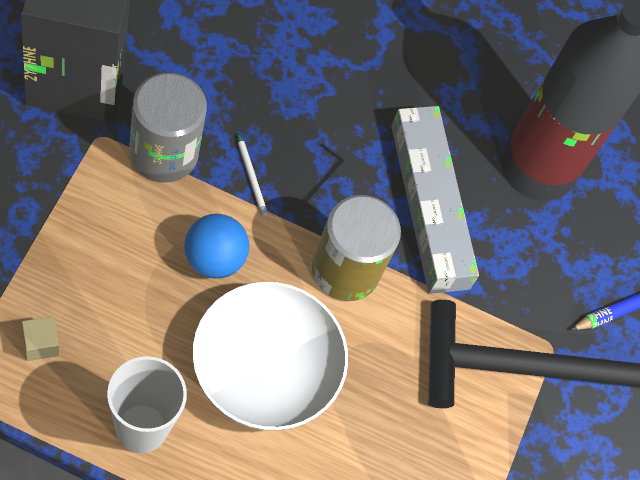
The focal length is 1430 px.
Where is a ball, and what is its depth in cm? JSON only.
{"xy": [216, 246], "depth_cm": 143.3}
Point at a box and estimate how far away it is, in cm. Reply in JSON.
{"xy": [75, 55], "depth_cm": 143.0}
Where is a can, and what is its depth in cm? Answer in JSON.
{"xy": [355, 247], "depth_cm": 140.5}
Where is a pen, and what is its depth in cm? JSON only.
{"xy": [252, 177], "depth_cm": 153.4}
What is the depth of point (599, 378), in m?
1.49
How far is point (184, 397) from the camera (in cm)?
131.5
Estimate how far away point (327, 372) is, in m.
1.45
